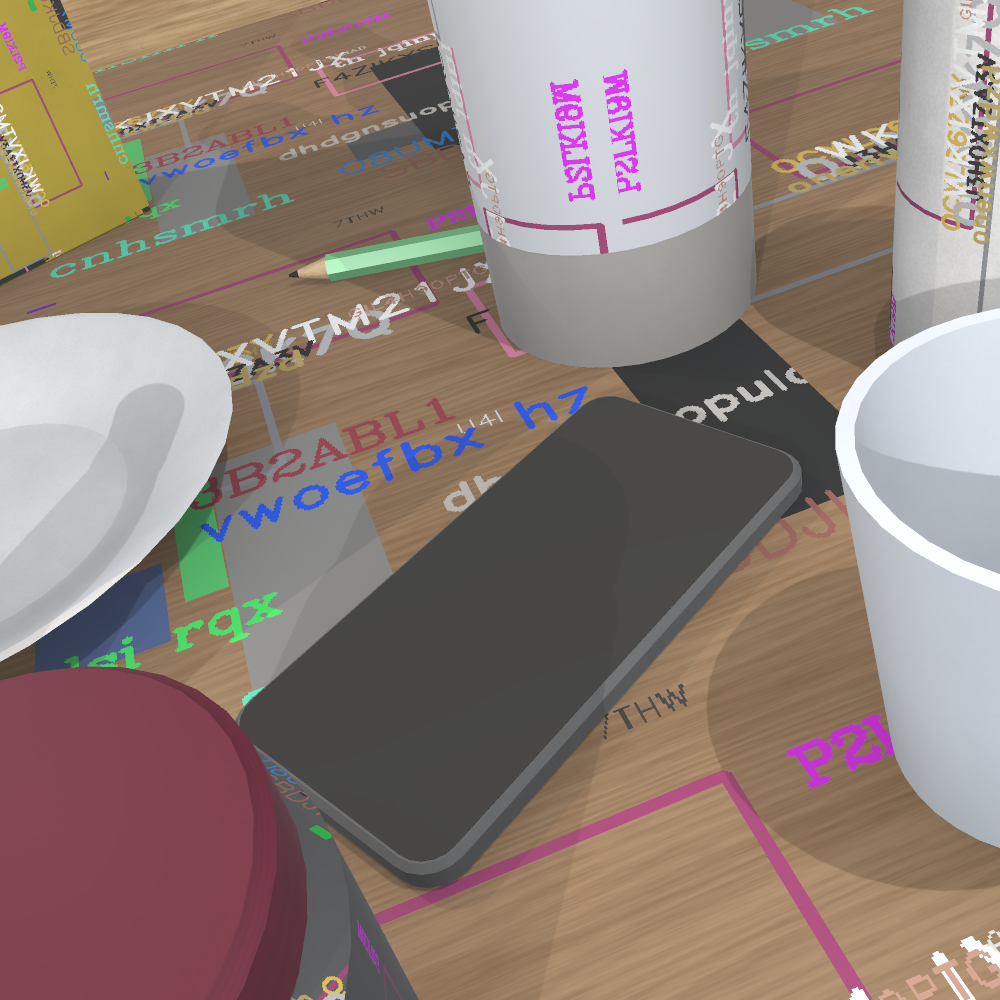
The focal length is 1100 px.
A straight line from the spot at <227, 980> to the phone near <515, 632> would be 6.0in long.
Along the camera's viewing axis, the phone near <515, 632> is 10.1in out.
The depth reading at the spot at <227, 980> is 4.3in.
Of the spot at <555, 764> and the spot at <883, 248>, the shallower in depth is the spot at <555, 764>.
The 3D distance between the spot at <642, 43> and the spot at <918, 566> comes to 7.0in.
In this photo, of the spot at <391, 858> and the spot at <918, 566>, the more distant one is the spot at <391, 858>.
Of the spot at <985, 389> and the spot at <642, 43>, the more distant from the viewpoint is the spot at <642, 43>.
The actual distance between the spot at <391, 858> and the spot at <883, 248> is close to 10.3in.
